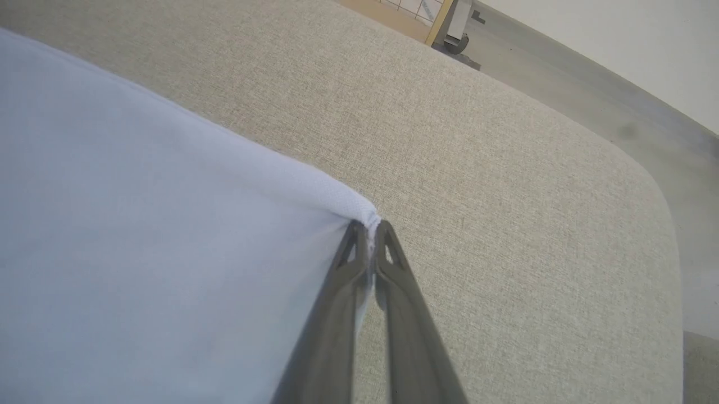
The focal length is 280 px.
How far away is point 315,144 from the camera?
0.198m

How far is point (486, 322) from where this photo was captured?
0.180 m

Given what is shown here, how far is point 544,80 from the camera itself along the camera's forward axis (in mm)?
819

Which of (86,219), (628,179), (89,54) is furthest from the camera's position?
(628,179)

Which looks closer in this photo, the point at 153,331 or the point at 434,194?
the point at 153,331

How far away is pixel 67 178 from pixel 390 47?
259mm

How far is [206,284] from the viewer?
0.151m

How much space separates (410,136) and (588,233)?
16.8 cm

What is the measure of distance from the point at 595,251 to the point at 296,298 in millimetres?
237

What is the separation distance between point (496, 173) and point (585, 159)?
0.371 feet

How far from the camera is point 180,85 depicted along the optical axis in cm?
19.2

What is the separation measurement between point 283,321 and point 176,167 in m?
0.111

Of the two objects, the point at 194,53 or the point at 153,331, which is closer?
the point at 153,331

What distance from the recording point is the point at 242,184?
164mm

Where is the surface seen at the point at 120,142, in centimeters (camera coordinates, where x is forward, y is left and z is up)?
(16.3, 14.5, 3.6)

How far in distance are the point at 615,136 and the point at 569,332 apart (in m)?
0.934

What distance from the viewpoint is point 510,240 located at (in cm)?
20.5

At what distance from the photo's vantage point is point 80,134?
0.160m

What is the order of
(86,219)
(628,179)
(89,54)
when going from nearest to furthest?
(86,219)
(89,54)
(628,179)

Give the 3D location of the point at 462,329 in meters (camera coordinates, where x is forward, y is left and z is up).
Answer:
(0.175, -0.065, -0.081)

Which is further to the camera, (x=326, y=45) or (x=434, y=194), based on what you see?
(x=326, y=45)

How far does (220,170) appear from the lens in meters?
0.165

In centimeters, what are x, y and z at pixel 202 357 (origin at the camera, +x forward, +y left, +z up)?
(14.1, 8.2, -8.0)
